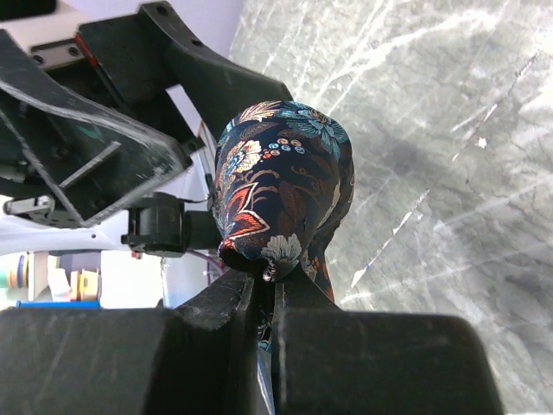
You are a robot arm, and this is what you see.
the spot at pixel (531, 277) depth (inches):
6.7
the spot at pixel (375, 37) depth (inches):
11.1
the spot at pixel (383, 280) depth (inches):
10.1
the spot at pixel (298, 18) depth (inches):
15.7
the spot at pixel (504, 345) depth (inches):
7.1
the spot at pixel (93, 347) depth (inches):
1.2
